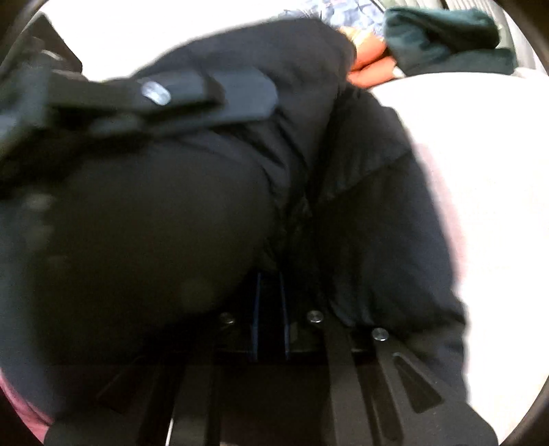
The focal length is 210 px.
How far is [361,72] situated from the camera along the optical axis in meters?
0.25

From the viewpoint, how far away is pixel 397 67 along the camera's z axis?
21.8 centimetres

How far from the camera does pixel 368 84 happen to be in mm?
248

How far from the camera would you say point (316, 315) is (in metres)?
0.08
